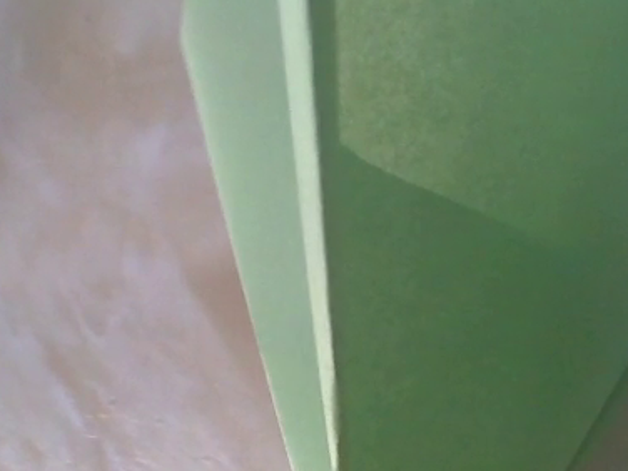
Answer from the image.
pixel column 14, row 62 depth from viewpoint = 171 mm.
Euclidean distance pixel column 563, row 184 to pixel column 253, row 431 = 74 mm.
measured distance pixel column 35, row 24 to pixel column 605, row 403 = 151 mm.
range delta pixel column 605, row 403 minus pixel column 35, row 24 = -78 mm.
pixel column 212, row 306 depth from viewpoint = 131 mm.
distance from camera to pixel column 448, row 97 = 98 mm.
